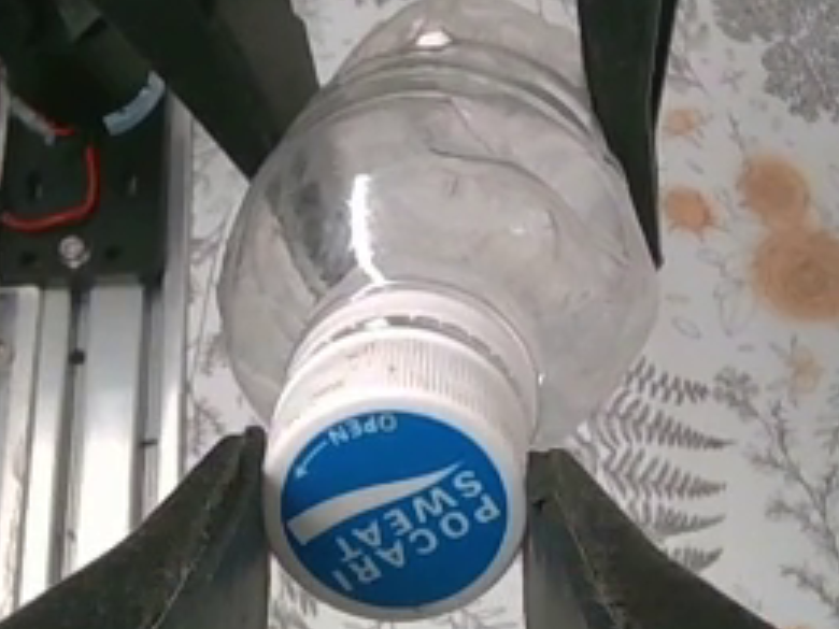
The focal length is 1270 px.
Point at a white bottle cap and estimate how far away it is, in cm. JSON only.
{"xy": [398, 437], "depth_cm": 13.3}
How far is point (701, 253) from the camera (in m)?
0.527
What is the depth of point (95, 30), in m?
0.503
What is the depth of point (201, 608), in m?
0.095
